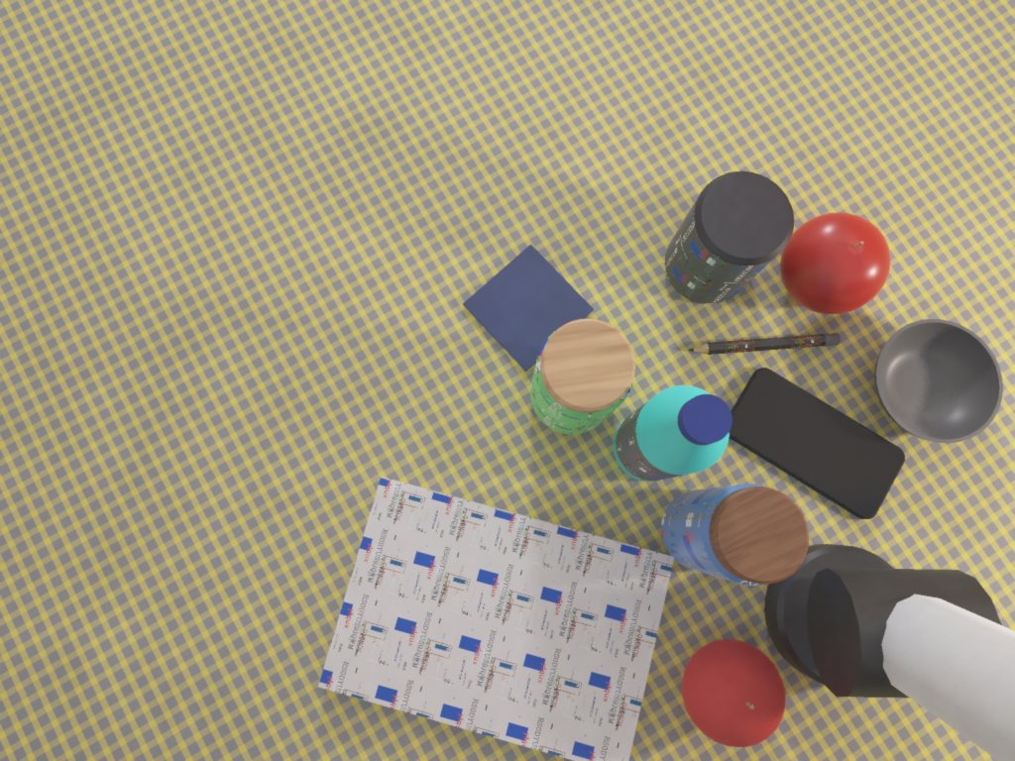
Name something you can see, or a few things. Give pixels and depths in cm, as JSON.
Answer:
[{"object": "bowl", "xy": [939, 380], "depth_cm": 62.7}, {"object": "jar", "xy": [736, 533], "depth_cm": 45.9}]

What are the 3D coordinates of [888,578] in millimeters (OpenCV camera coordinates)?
(249, 129, 481)

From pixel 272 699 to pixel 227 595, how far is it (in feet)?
0.293

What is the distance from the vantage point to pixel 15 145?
0.665 meters

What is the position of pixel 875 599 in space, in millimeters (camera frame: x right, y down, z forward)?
(233, 139, 465)

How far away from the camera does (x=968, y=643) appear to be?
389 millimetres

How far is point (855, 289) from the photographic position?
57.7 centimetres

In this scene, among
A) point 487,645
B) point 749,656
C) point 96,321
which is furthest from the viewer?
point 96,321

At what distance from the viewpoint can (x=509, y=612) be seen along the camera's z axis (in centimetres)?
58.0

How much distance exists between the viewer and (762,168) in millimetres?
666

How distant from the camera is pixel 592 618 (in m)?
0.579

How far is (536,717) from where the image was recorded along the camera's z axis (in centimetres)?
56.6

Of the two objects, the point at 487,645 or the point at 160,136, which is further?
the point at 160,136

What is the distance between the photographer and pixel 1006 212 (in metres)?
0.659

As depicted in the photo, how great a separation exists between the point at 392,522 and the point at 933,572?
39.1cm

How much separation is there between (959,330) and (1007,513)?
0.158 metres

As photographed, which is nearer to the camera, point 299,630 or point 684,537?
point 684,537

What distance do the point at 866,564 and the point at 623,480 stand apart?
19.6cm
